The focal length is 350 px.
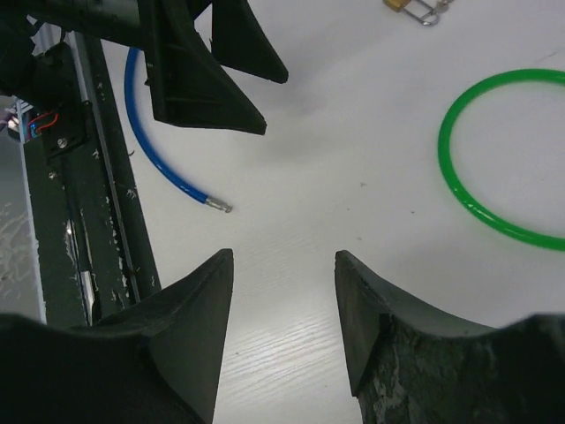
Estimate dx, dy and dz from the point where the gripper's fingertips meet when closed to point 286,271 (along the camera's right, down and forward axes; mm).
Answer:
(2, 43, 232)

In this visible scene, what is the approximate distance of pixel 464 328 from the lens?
0.227 ft

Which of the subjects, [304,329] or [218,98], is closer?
[218,98]

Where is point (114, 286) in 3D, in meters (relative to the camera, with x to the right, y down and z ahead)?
(-0.215, 0.088, 0.430)

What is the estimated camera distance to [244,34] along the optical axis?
30.6cm

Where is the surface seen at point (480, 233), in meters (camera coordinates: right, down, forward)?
(0.195, 0.018, 0.342)

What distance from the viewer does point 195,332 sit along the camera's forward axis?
0.09 meters

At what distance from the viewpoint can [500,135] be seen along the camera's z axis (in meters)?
0.36

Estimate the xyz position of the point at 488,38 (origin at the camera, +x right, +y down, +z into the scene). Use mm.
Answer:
(232, -203, 391)

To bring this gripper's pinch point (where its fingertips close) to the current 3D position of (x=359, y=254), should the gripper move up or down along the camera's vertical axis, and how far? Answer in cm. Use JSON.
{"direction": "down", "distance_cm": 2.3}

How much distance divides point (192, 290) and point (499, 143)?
1.229 ft

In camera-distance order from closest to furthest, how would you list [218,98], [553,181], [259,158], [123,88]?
[218,98] → [553,181] → [259,158] → [123,88]

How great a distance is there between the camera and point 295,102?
43.1cm

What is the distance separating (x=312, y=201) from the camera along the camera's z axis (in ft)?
1.29

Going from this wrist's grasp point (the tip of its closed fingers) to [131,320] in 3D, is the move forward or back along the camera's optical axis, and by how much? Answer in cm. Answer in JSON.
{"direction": "back", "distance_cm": 7.4}

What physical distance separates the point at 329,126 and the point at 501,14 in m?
0.23

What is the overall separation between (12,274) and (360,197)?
47.8 cm

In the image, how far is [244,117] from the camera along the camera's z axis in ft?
0.88

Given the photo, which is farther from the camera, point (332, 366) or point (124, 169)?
point (124, 169)

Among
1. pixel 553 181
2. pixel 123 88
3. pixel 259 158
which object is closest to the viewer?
pixel 553 181

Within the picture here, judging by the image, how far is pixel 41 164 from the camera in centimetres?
50.8

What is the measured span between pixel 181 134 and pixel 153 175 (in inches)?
2.60

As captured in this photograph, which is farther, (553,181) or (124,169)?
(124,169)

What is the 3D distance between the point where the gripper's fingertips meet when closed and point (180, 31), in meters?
0.16

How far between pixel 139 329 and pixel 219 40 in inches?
12.23

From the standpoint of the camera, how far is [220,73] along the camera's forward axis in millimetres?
244

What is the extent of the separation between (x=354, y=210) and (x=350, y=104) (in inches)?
5.17
